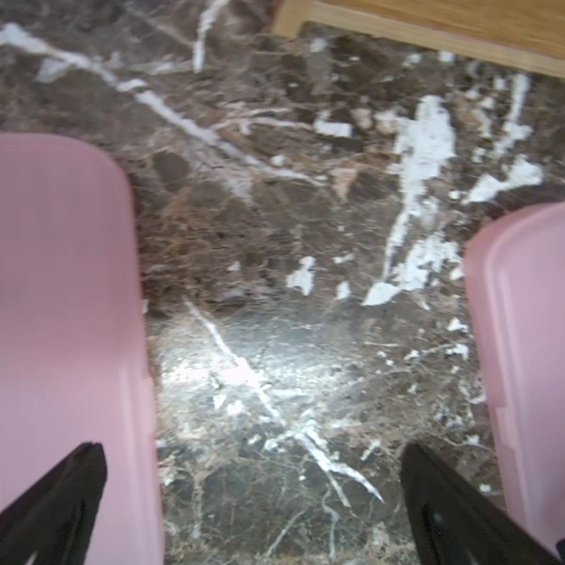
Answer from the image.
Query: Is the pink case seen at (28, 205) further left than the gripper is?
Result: yes
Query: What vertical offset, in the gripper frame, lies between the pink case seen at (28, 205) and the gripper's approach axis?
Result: 58 millimeters up
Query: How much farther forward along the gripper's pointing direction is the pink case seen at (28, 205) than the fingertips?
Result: 59 millimeters
